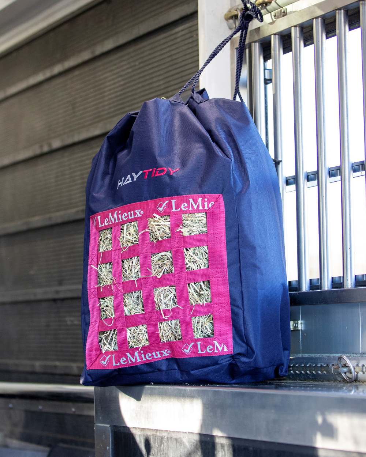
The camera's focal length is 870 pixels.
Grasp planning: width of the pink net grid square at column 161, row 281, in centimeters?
Around 35.9 cm.
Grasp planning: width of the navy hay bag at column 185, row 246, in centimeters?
Around 49.6 cm.
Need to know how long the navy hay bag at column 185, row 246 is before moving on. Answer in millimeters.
Around 965 mm.
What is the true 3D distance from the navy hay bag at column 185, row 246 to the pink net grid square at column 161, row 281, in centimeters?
Around 10.6 cm.
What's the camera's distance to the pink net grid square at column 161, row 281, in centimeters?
Around 214.4 cm.
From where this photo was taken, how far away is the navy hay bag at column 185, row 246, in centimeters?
Around 213.1 cm.
